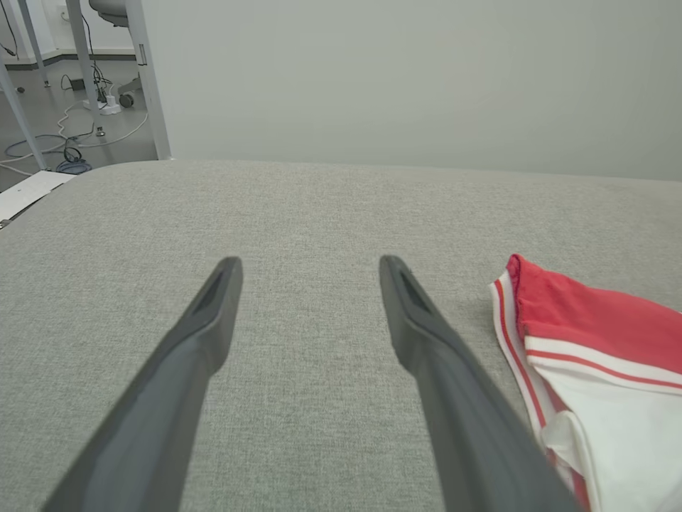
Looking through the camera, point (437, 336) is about 79 millimeters away.
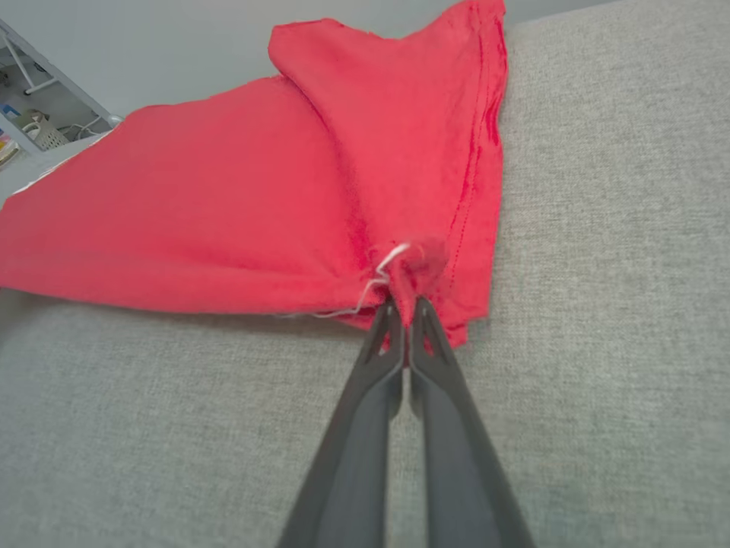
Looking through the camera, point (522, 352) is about 128 millimeters away.
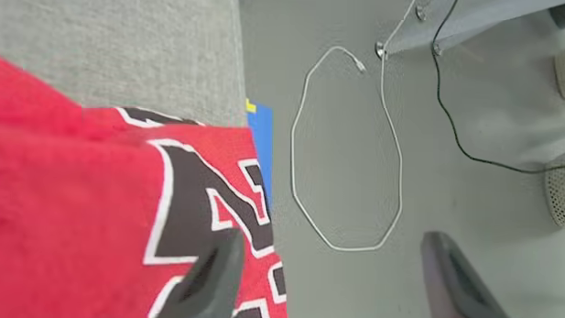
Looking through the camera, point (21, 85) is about 159 millimeters away.
